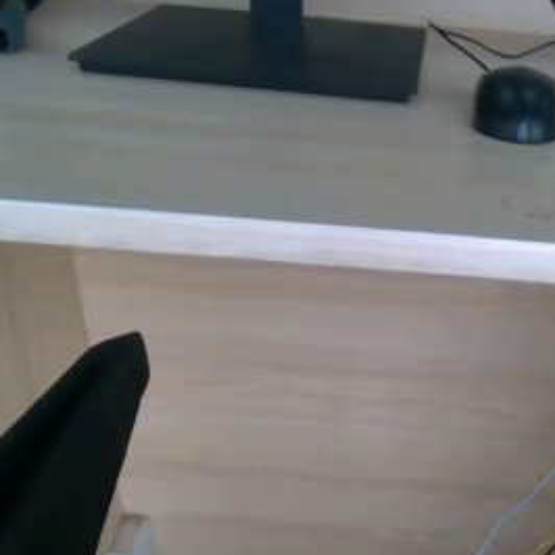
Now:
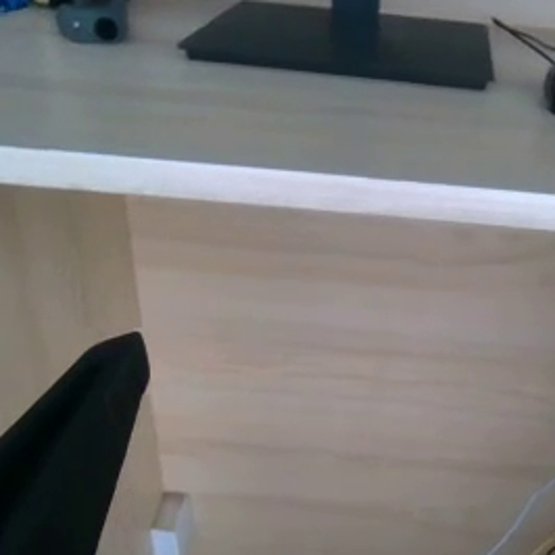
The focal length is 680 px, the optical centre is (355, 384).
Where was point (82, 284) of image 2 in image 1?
[8, 308]
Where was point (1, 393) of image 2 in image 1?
out of view
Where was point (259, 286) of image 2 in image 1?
[208, 304]
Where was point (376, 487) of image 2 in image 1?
[341, 508]
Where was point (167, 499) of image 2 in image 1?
[126, 521]
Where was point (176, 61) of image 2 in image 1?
[67, 75]
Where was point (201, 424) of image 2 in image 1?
[156, 445]
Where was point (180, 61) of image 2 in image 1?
[78, 74]
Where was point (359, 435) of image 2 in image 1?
[321, 455]
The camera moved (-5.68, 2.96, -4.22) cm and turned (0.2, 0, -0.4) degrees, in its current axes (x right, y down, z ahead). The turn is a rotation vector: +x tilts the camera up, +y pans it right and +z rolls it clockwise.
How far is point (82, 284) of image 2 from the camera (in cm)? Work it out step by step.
In image 1: (8, 308)
Lens distortion: small
Without the rotation = (8, 308) rotated by (-0.2, 0, 0.4) degrees = (9, 308)
Parallax in x = 9 - 82 = -73 px
Pixels from centre = 9 - 355 = -346 px
Depth = (focal length * move right - pixels from centre * move ahead) / parallax = (680 * (-5.68) - (-346) * (-4.22)) / (-73) = (-3862.4 - 1460.12) / (-73) = -5322.52 / (-73) = 72.9 cm
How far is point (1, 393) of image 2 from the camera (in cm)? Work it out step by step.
In image 1: out of view, so can't triangulate
Depth ~ 58.0 cm
